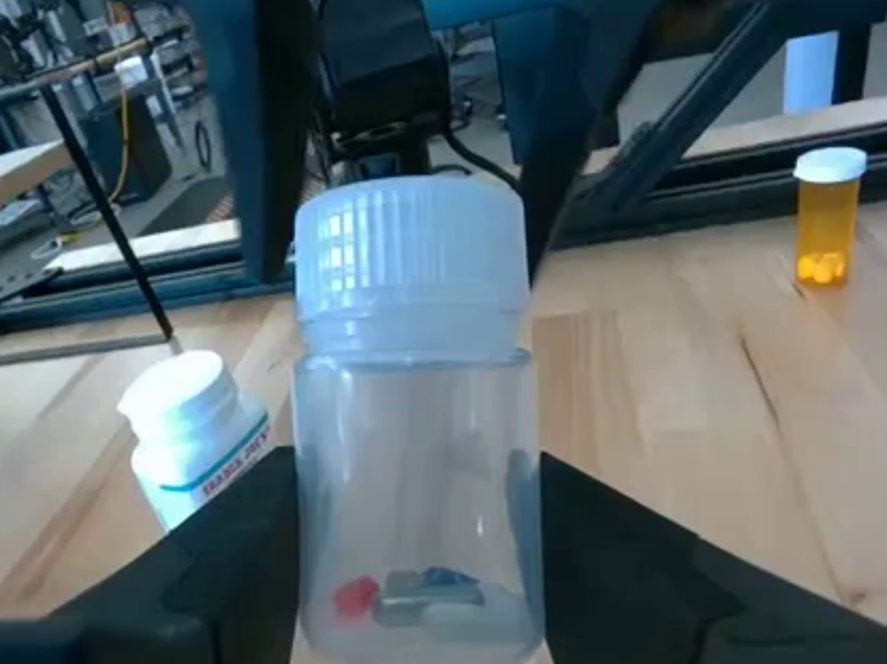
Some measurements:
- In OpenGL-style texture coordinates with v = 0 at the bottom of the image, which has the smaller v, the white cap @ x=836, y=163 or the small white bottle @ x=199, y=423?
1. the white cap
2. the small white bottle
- 2.
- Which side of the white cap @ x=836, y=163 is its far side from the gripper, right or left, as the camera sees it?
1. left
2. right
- 2.
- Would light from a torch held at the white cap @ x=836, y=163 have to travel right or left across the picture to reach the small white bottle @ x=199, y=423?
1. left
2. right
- 1.
